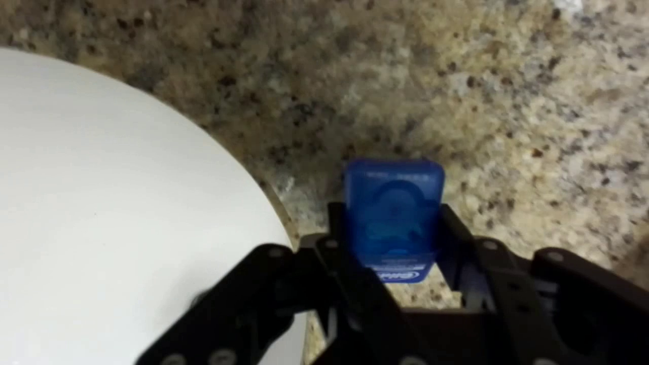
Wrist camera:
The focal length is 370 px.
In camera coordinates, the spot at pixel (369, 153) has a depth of 0.187m.
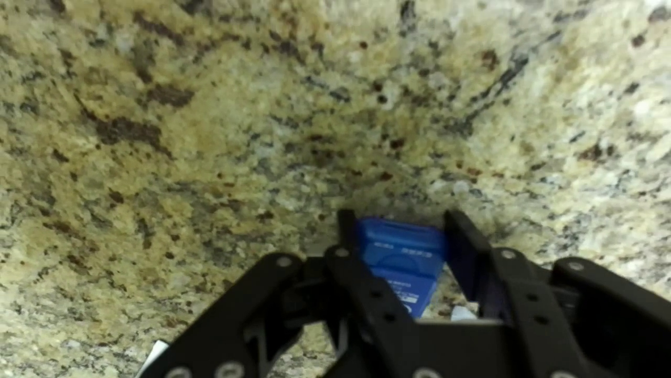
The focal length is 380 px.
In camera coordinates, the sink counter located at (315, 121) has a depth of 0.151m.
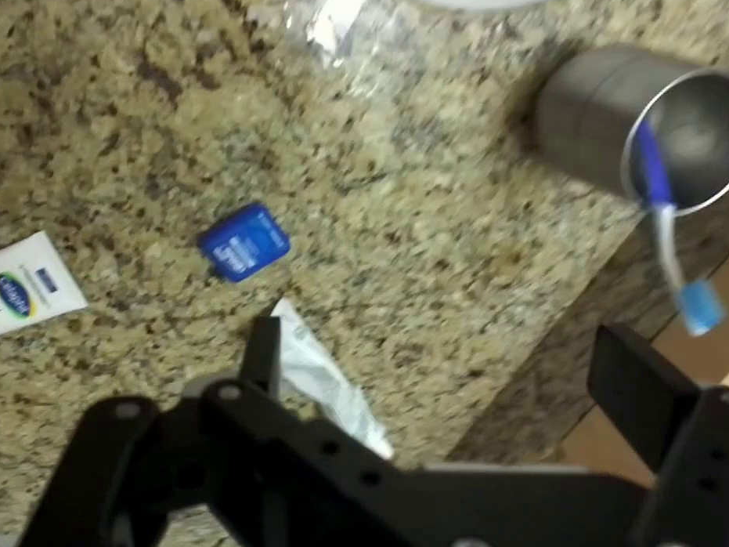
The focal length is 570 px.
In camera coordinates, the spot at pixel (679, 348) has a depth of 0.443m.
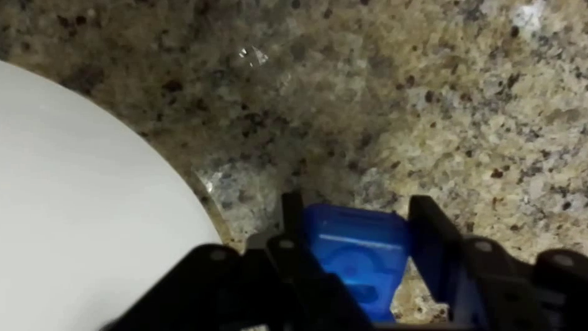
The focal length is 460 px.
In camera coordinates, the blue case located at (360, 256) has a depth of 0.155m.
